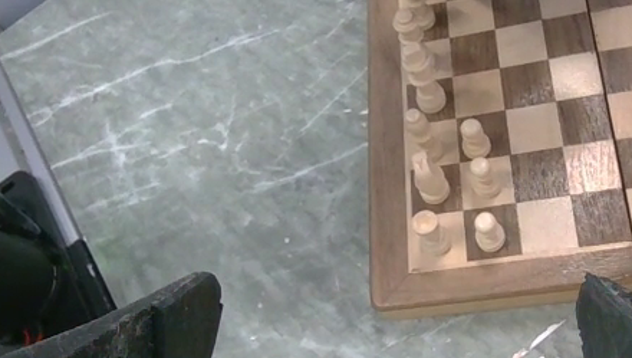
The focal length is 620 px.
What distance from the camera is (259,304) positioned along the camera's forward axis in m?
0.40

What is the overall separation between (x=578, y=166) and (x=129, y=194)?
0.31 metres

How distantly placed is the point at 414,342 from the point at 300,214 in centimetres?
11.6

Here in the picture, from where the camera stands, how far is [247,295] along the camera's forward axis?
401 millimetres

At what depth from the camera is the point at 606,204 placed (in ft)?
1.03

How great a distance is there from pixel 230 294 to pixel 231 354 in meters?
0.04

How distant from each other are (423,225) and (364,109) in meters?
0.14

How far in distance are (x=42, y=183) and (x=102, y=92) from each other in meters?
0.08

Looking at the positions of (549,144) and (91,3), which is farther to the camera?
(91,3)

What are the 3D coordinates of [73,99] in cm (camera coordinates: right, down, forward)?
(-18.9, -6.2, 53.9)

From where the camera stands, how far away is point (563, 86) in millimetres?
354

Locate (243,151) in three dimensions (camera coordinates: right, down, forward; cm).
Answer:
(-4.9, -1.9, 45.3)

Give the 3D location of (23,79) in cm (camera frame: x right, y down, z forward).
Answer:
(-24.0, -8.2, 57.2)

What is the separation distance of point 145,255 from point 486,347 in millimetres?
239

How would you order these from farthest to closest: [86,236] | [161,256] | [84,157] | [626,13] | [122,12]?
1. [122,12]
2. [84,157]
3. [86,236]
4. [161,256]
5. [626,13]

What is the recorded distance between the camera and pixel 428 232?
1.030ft

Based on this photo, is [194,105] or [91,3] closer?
[194,105]

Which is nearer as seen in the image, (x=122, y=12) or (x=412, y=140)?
(x=412, y=140)

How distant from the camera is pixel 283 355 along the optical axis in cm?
37.4

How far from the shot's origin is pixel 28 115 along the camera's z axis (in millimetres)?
550

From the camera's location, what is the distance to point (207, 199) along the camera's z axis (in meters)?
0.45

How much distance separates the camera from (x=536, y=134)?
0.35m

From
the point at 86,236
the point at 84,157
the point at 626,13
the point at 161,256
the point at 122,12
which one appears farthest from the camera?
the point at 122,12
